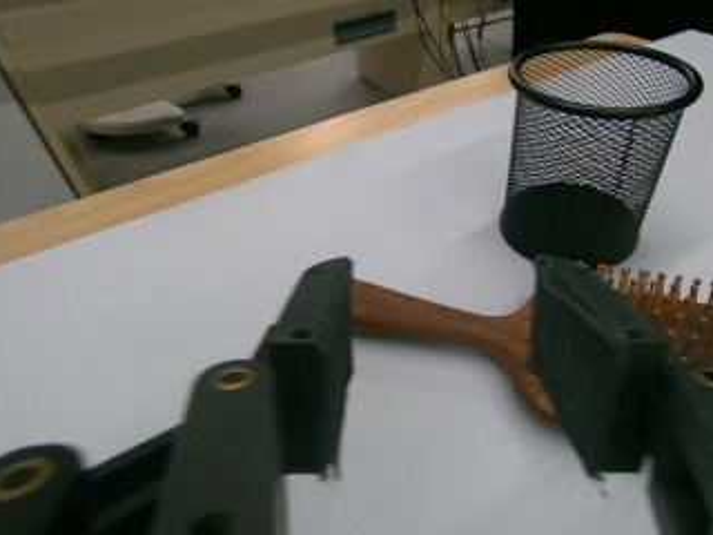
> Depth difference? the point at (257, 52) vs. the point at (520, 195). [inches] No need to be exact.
43 in
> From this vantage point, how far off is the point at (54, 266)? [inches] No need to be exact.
13 in
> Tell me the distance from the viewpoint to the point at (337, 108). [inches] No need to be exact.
75 in
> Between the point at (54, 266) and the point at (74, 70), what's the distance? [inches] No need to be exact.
42 in
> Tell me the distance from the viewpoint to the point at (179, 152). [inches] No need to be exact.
69 in
